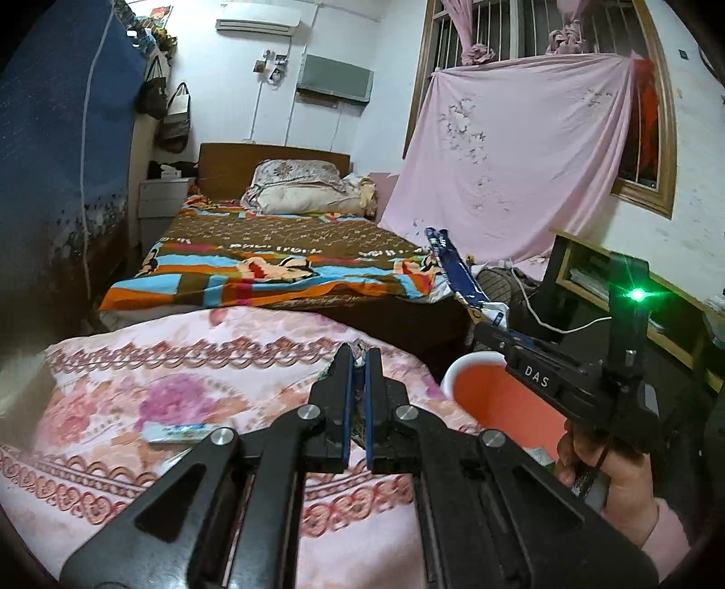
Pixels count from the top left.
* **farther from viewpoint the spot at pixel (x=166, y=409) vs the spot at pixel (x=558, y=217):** The spot at pixel (x=558, y=217).
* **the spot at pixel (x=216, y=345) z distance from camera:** 11 inches.
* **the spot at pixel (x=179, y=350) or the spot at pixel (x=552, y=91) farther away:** The spot at pixel (x=552, y=91).
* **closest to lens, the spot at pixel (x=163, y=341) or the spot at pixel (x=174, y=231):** The spot at pixel (x=163, y=341).
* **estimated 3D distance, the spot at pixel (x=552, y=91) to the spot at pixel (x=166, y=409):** 64 inches.
